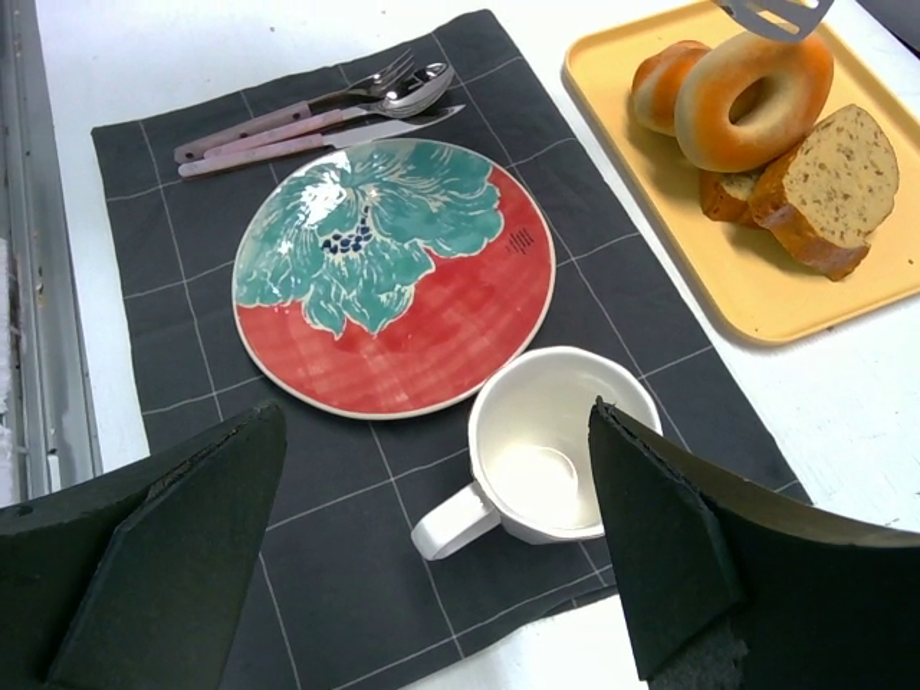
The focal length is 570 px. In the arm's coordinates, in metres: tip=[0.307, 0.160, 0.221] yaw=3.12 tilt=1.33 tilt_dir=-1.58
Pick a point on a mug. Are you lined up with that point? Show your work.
Mug: pixel (539, 446)
Spot straight below the gripper: (451, 495)
Error right in the picture ≈ 0.042 m
Error up in the picture ≈ 0.028 m
Picture right, in the arm's axes = (cos(yaw), sin(yaw)) = (cos(3.12), sin(3.12)) = (-1.000, 0.022)
Picture up, in the arm's axes = (-sin(yaw), cos(yaw)) = (-0.022, -1.000)
Move = error right * picture right + error up * picture up = 0.042 * (-1.000, 0.022) + 0.028 * (-0.022, -1.000) = (-0.043, -0.027) m
Target = tip + move = (0.307, 0.160) + (-0.043, -0.027) = (0.264, 0.133) m
Length of the move = sqrt((-0.043)^2 + (-0.027)^2) = 0.051 m
Lined up (within 0.02 m)? 0.051 >= 0.02, so no
